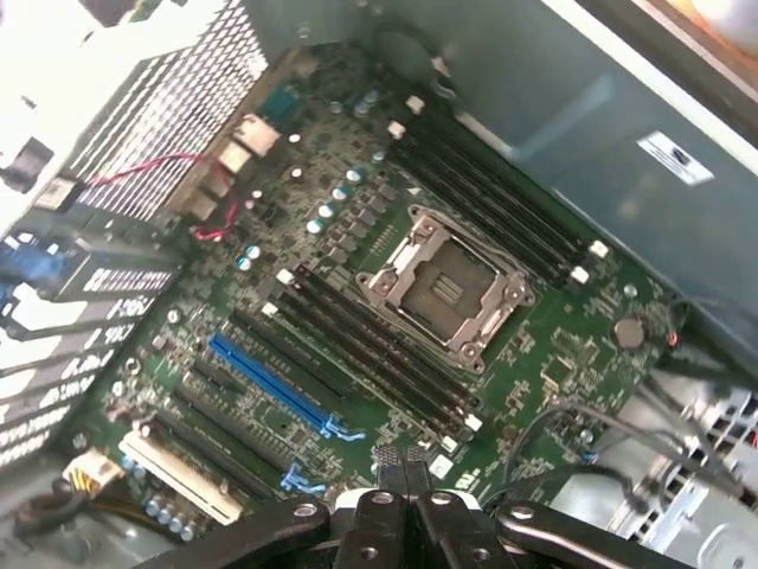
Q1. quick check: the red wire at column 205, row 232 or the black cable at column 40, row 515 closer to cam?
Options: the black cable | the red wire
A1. the black cable

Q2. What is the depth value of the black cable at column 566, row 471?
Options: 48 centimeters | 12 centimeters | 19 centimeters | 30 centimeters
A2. 30 centimeters

